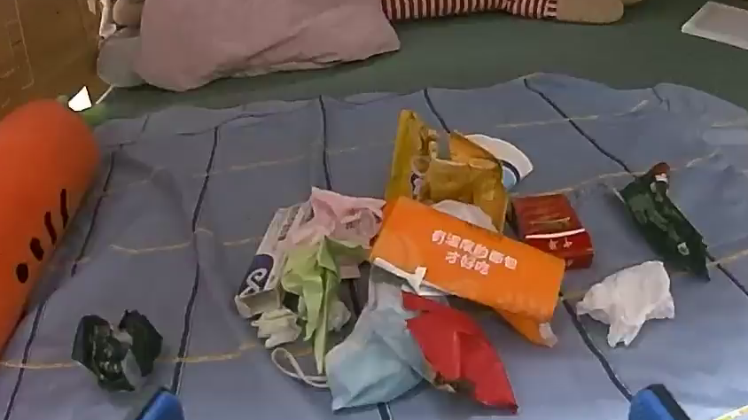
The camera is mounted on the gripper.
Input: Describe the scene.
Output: A pile of crumpled wrappers, tissues and small packets lies on a blue cloth with dark and yellowish lines. A few more scraps are scattered to either side. Soft items, including a pinkish cushion and a striped plush limb, are at the back, with an orange carrot-like plush on the left.
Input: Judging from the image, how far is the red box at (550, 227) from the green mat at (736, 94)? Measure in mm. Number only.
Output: 554
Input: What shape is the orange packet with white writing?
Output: Roughly rectangular
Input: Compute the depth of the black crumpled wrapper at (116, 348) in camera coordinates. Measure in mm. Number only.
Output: 363
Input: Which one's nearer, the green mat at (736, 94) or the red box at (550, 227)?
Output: red box
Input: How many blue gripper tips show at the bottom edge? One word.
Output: Two
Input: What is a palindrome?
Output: It is a word or phrase that reads the same forwards and backwards.
